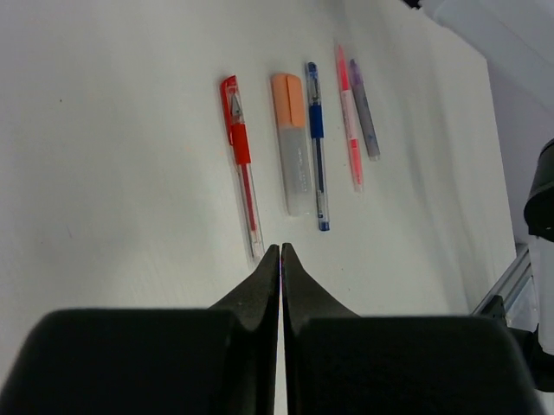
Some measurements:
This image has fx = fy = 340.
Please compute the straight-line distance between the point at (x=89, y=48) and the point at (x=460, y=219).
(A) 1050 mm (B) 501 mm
(B)

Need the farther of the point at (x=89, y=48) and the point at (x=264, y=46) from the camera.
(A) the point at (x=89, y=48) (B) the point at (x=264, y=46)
(B)

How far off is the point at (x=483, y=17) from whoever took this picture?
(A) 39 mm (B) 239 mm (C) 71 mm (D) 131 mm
(B)

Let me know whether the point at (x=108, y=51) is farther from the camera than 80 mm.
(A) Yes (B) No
(A)

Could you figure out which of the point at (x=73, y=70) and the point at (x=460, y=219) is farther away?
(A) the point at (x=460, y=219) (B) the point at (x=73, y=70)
(A)

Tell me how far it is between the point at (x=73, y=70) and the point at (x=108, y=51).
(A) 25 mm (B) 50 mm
(A)

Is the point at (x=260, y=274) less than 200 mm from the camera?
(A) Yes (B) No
(A)

